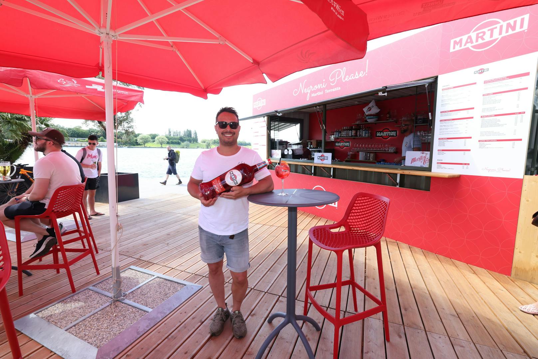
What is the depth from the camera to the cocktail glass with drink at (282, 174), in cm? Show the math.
Opposite edges: (280, 159), (280, 195)
Actual span across the line of sight ≈ 29.6 cm
Apparent span = 195 - 159 = 36 px
Focal length ≈ 240 px
Distance = focal length * actual span / apparent span = 240 * 29.6 / 36 = 197.3 cm
